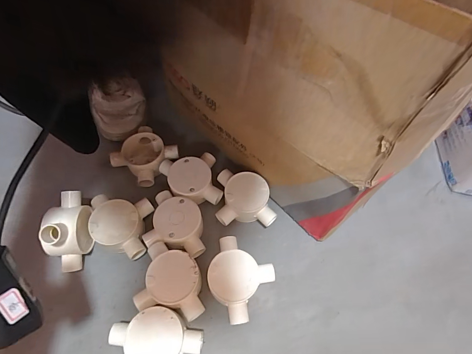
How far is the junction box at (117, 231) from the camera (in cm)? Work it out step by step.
Edges: (92, 210), (154, 210)
Real size ≈ 8.7 cm
Size in pixels = 154 − 92 = 62 px
Focal length ≈ 280 px
Distance from the camera = focal length × real size ÷ size in pixels = 280 × 8.7 ÷ 62 = 39.3 cm
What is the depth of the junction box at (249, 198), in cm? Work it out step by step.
Edges: (215, 214), (276, 214)
Real size ≈ 9.2 cm
Size in pixels = 276 − 215 = 61 px
Distance from the camera = focal length × real size ÷ size in pixels = 280 × 9.2 ÷ 61 = 42.2 cm
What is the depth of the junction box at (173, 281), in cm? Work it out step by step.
Edges: (152, 244), (193, 320)
Real size ≈ 11.1 cm
Size in pixels = √((193 − 152)² + (320 − 244)²) = 86 px
Distance from the camera = focal length × real size ÷ size in pixels = 280 × 11.1 ÷ 86 = 36.1 cm
